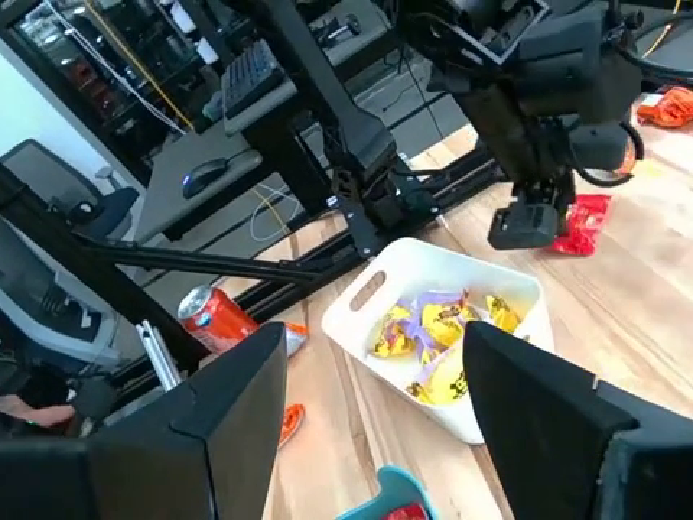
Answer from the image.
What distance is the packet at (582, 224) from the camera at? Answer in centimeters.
48.8 cm
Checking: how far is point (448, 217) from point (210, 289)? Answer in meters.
0.328 m
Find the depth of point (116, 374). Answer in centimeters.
76.3 cm
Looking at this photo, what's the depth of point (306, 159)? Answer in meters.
1.048 m
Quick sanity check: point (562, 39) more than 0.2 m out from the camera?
yes
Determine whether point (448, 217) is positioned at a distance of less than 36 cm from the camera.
no
